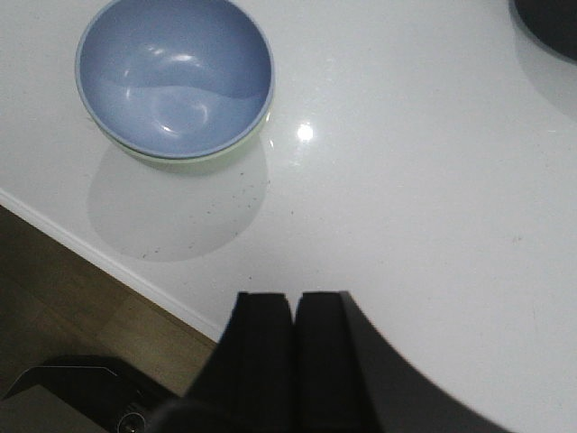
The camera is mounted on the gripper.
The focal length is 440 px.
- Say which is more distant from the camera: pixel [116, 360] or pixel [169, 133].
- pixel [116, 360]
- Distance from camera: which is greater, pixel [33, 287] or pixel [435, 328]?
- pixel [33, 287]
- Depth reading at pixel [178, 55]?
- about 36.8 centimeters
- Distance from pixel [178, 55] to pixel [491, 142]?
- about 27.5 centimeters
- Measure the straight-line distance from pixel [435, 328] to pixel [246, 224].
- about 15.8 centimeters
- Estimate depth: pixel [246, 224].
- about 34.6 centimeters
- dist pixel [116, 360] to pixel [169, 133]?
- about 84.3 centimeters
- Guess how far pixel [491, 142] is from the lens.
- about 38.4 centimeters
